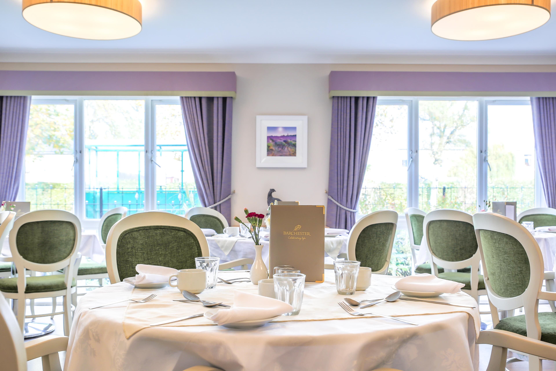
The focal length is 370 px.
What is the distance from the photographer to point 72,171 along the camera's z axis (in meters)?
5.20

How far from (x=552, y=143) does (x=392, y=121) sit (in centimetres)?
213

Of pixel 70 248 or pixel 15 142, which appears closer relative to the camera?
pixel 70 248

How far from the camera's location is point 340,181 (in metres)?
4.95

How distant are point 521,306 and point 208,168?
12.9ft

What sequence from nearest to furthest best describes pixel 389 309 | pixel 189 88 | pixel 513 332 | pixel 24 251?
pixel 389 309, pixel 513 332, pixel 24 251, pixel 189 88

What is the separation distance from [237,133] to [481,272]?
329 cm

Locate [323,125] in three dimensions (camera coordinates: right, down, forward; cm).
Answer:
(61, -82, 503)

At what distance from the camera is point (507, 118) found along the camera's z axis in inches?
207

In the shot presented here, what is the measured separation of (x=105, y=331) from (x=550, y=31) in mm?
5235

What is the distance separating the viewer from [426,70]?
16.4 ft

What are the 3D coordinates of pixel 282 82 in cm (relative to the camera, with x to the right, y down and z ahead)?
(6, -139, 503)

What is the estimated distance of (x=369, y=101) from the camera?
4980mm

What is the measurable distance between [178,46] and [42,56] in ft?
6.21

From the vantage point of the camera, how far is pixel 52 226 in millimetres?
2846

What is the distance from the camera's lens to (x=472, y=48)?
187 inches

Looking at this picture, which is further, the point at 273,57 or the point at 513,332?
the point at 273,57

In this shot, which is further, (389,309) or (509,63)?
(509,63)

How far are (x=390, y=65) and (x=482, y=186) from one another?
2.12 meters

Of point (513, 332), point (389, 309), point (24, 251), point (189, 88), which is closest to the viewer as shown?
point (389, 309)

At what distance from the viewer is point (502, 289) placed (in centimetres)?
179

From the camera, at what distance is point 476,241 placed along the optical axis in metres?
2.83

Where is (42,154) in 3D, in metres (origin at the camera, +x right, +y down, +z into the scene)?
(-3.28, -0.43, 5.18)
